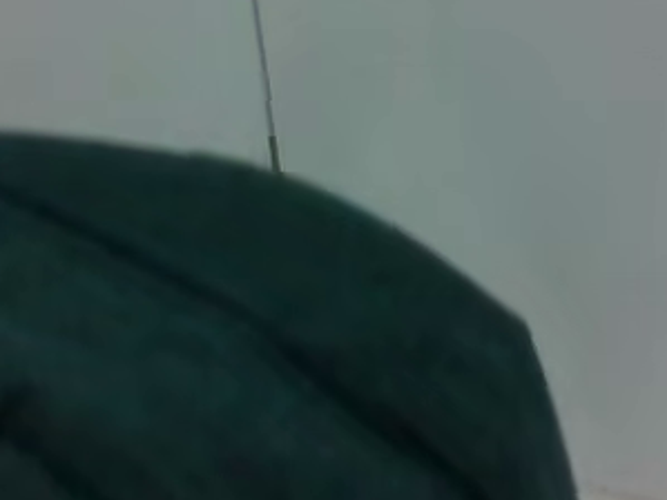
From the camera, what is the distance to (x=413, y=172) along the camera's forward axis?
529mm

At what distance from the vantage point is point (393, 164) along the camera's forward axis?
0.54 m

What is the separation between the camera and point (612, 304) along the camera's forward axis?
1.538ft

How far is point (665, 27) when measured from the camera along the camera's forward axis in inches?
16.67

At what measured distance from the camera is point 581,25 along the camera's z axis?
44.8 centimetres

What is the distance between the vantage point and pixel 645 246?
1.477ft

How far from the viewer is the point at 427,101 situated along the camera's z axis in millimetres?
514

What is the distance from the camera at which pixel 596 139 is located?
0.46 m

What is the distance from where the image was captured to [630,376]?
472mm
